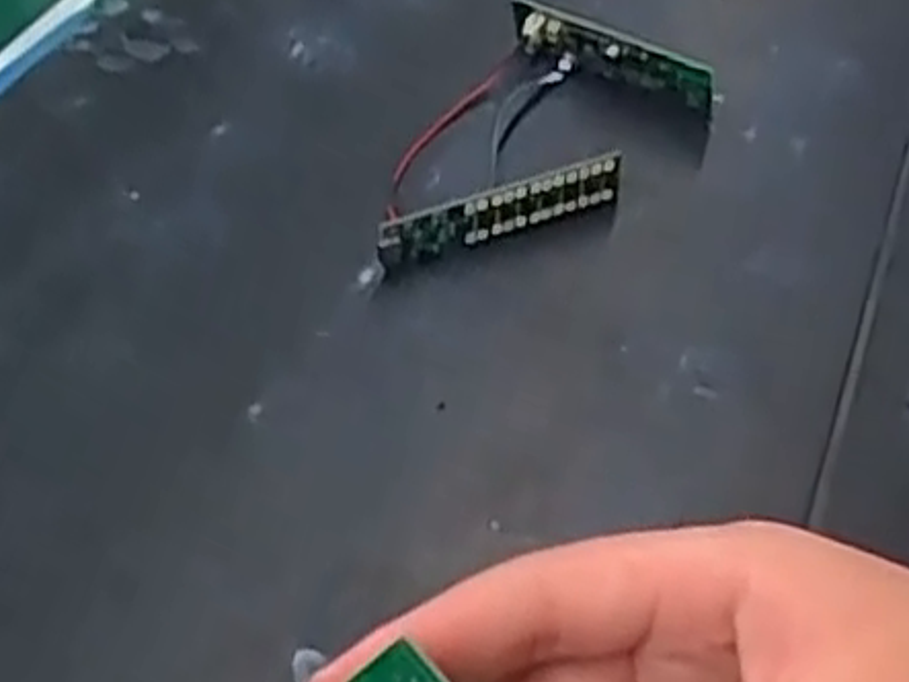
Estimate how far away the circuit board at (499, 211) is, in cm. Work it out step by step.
Edge pixels: (377, 248), (620, 175)
Real span: about 7.9 cm
Span in the image = sqrt((620 - 377)^2 + (248 - 175)^2) = 254 px
Focal length: about 1360 px
Distance = focal length * real span / span in the image = 1360 * 7.9 / 254 = 42.3 cm
